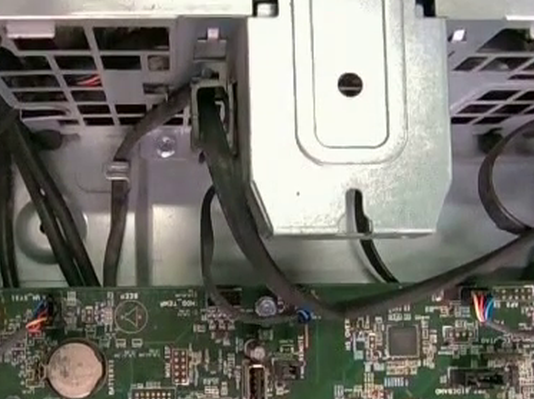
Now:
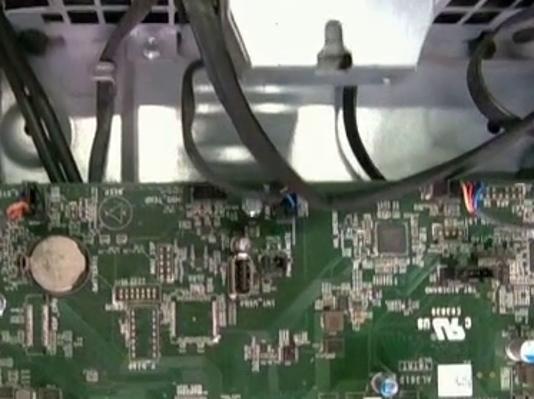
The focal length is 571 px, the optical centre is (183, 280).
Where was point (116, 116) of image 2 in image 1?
[130, 212]
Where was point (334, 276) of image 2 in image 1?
[346, 379]
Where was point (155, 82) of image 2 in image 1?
[169, 179]
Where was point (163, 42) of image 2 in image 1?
[177, 140]
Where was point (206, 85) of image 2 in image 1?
hidden
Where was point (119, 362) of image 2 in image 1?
out of view
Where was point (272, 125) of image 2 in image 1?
hidden
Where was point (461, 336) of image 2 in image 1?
out of view
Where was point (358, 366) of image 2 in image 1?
out of view
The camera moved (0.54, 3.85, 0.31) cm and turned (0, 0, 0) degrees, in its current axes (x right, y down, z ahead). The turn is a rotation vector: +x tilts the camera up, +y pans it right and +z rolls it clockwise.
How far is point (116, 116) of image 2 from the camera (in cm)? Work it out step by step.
Same point in image 1: (130, 212)
Lens distortion: small
Without the rotation = (130, 212) rotated by (0, 0, 0) degrees = (130, 212)
Parallax in y = 212 - 116 = 96 px
Pixels from centre = 212 - 280 = -68 px
Depth = (focal length * move down - pixels from centre * move ahead) / parallax = (571 * 3.85 - (-68) * 0.31) / 96 = (2198.35 - (-21.08)) / 96 = 2219.43 / 96 = 23.1 cm
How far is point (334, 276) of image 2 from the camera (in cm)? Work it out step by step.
Same point in image 1: (346, 379)
Lens distortion: small
Without the rotation = (346, 379) rotated by (0, 0, 0) degrees = (346, 379)
Parallax in y = 379 - 276 = 103 px
Pixels from centre = 379 - 280 = 99 px
Depth = (focal length * move down - pixels from centre * move ahead) / parallax = (571 * 3.85 - 99 * 0.31) / 103 = (2198.35 - 30.69) / 103 = 2167.66 / 103 = 21.0 cm
